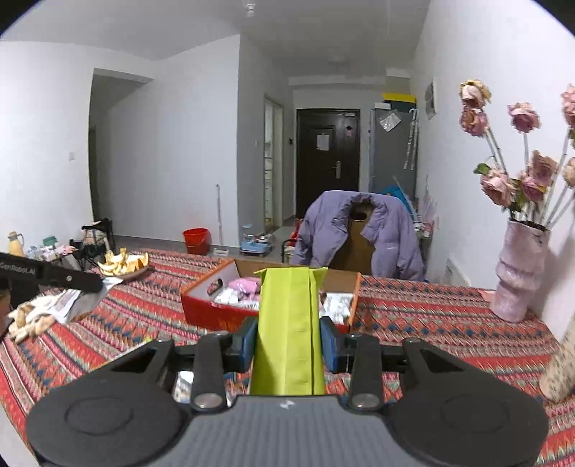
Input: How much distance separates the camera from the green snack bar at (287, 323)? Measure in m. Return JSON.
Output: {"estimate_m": 0.12}
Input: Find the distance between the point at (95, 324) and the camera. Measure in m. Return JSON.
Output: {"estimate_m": 0.47}
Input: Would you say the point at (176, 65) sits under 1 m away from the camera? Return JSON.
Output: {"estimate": false}
